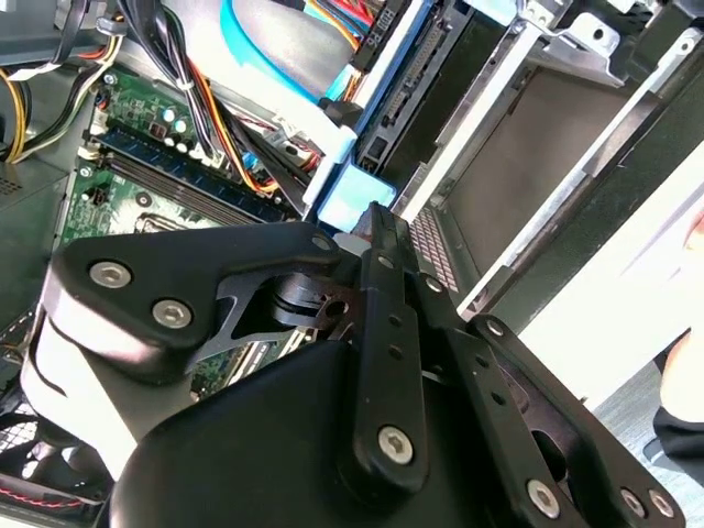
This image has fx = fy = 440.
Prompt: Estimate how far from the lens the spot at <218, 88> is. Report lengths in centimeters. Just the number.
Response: 30.2

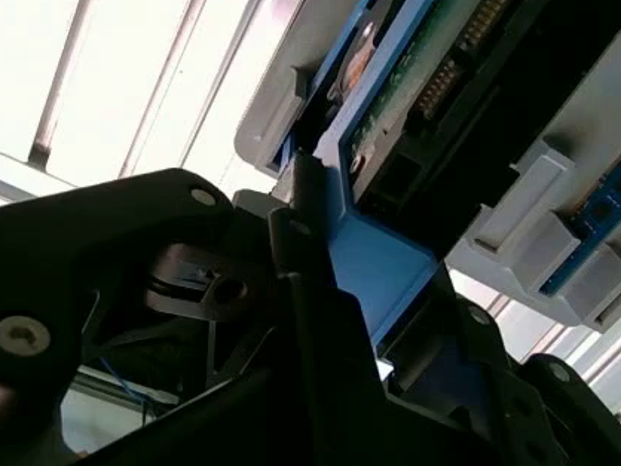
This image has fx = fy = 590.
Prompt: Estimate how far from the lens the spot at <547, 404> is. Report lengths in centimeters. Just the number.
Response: 11.1

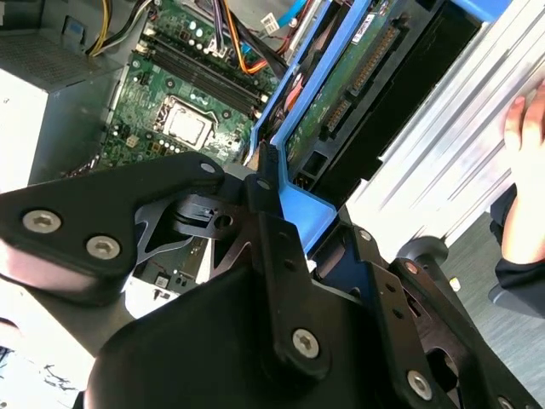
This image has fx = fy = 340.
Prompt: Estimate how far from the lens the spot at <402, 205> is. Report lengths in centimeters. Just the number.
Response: 49.3

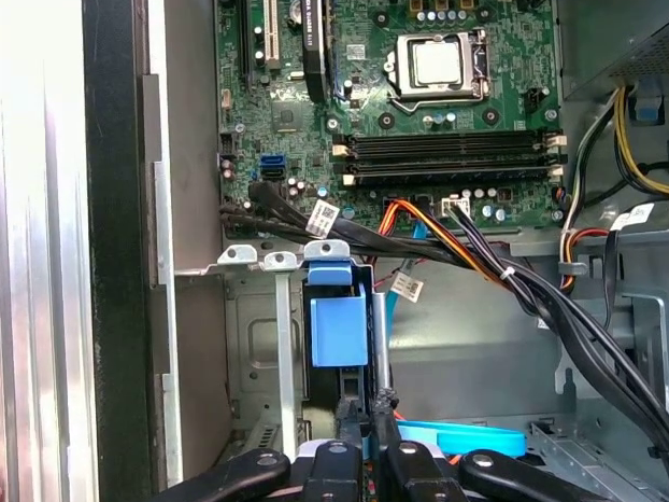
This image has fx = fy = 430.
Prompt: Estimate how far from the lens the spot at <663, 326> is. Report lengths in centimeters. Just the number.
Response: 21.4

